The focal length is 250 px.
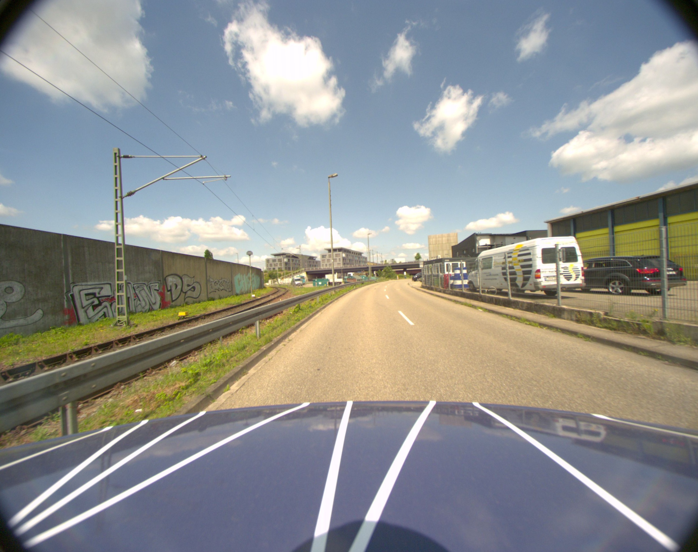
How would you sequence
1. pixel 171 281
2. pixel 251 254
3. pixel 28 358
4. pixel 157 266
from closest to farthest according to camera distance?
pixel 28 358 < pixel 157 266 < pixel 171 281 < pixel 251 254

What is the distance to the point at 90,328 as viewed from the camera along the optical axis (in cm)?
1078

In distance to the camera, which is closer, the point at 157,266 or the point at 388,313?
the point at 388,313

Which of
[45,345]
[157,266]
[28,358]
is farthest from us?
[157,266]

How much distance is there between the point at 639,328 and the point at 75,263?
19.3 meters

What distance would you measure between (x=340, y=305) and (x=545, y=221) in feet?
82.5

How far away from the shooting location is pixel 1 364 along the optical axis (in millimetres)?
6417

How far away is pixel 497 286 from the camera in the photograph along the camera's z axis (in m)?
12.6

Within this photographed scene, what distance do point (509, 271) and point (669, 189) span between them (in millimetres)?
16498

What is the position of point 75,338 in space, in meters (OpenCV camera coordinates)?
(-9.98, 2.18, 8.90)

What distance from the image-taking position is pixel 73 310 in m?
10.7

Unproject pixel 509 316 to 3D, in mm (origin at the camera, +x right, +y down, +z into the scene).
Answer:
(5735, 1338, 8818)

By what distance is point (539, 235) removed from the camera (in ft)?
127

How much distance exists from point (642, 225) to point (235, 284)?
1494 inches

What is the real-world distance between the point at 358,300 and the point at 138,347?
38.1ft

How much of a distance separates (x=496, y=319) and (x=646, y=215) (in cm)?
2055

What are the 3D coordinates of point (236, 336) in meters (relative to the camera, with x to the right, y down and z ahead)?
(-2.27, 1.15, 4.90)

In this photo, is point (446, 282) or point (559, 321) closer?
point (559, 321)

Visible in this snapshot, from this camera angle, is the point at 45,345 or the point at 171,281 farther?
the point at 171,281

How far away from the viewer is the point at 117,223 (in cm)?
1033

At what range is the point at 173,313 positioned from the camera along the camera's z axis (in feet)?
47.3

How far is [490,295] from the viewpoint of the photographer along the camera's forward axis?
11.6 m

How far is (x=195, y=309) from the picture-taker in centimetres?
1657
